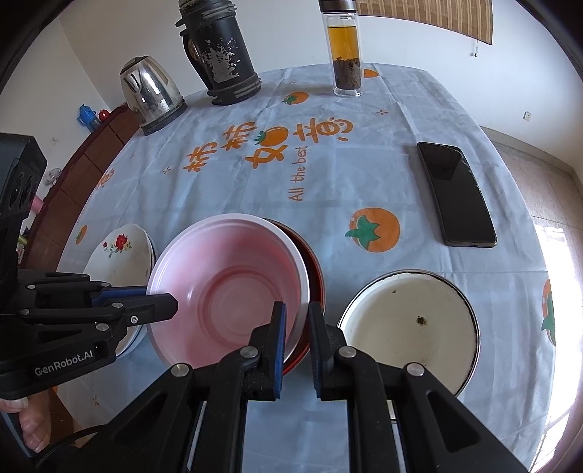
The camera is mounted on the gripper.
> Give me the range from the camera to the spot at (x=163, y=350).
120 mm
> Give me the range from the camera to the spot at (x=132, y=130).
1674 mm
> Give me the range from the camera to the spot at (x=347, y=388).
65 mm
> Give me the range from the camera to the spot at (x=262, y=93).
429 mm
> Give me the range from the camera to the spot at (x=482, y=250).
176 mm
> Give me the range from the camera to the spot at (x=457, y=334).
125 mm
